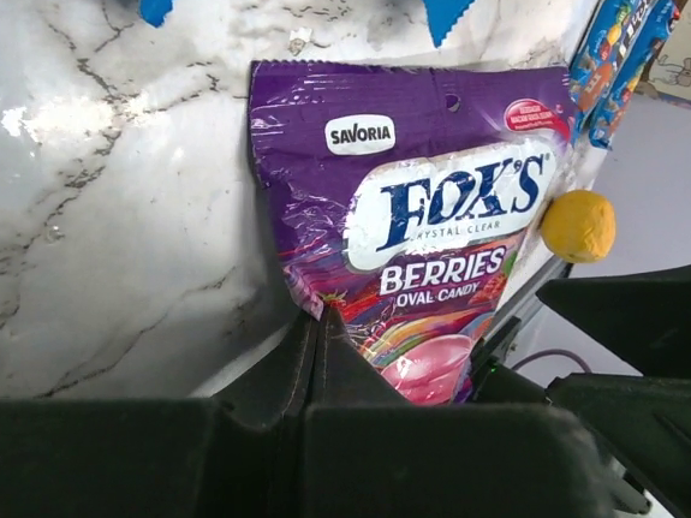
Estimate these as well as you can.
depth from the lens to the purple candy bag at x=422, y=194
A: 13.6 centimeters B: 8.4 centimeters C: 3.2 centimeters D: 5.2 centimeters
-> A
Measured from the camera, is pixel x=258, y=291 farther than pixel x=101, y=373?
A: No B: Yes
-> B
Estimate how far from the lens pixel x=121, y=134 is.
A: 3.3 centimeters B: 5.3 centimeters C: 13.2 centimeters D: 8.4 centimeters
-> D
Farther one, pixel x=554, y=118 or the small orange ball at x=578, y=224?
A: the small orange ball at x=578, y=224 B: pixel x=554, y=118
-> A
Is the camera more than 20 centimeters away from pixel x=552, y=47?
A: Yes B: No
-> A
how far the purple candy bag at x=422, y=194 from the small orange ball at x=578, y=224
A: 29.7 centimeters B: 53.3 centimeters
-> A
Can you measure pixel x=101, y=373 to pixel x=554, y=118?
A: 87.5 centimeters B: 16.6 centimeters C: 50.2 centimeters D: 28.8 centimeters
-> B
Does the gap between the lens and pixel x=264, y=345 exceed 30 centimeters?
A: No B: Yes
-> A
